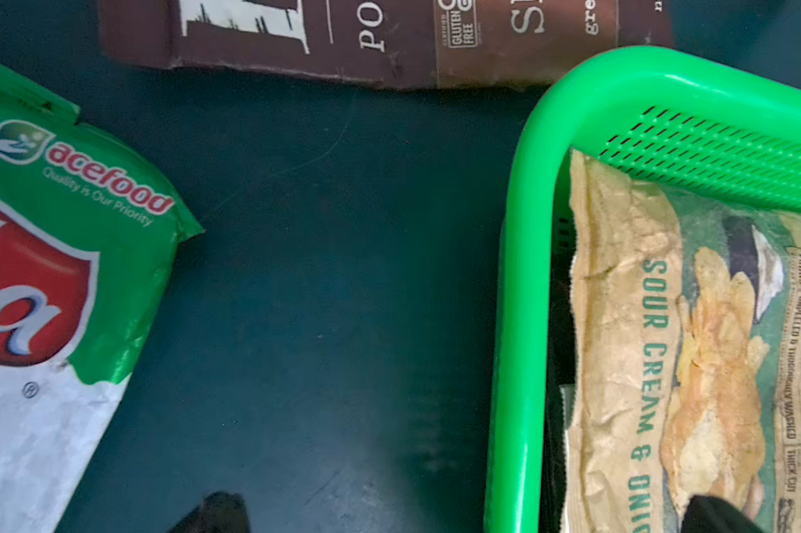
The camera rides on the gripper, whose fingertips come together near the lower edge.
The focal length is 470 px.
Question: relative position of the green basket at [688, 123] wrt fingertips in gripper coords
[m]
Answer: right by 0.101 m / up by 0.045 m / forward by 0.152 m

